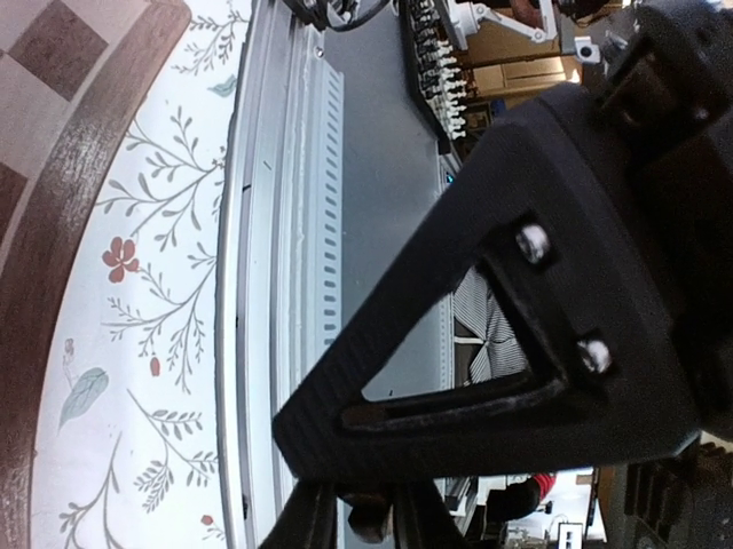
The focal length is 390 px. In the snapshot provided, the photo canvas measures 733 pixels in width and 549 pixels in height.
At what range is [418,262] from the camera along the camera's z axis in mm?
68

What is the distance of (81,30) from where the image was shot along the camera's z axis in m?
0.10

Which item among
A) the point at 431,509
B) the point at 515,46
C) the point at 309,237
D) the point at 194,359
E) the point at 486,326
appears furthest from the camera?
the point at 515,46

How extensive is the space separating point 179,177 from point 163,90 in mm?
45

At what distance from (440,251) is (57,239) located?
112 mm

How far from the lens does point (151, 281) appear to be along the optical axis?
15.5 centimetres

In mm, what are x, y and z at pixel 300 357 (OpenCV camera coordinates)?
(-41, 58, 252)

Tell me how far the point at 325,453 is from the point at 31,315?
94 millimetres

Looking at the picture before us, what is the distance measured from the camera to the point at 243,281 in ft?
0.69

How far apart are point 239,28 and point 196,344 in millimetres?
196

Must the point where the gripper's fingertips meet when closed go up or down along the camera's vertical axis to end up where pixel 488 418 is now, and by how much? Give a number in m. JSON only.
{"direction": "up", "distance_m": 0.025}

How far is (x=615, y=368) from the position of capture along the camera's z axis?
0.05m

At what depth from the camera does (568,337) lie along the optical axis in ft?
0.19

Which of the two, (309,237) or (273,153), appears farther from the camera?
(309,237)

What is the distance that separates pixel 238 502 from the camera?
0.18 meters

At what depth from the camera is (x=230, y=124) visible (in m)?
0.21

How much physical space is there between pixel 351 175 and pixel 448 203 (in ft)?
0.95

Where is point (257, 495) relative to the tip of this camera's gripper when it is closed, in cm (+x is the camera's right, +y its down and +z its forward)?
(-6.3, 8.2, 10.5)

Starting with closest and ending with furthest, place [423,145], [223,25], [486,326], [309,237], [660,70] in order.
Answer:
[660,70]
[223,25]
[309,237]
[423,145]
[486,326]

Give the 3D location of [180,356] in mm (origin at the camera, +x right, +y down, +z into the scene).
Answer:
(-85, 41, 166)

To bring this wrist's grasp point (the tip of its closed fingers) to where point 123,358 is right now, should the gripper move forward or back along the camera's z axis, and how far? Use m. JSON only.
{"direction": "forward", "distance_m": 0.044}

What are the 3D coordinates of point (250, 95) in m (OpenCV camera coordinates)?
(-0.071, -0.109, 0.222)

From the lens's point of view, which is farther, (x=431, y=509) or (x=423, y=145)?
(x=423, y=145)

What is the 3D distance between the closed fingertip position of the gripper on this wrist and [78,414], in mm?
110

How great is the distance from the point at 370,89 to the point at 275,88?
0.19 meters

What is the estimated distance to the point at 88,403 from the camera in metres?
0.12
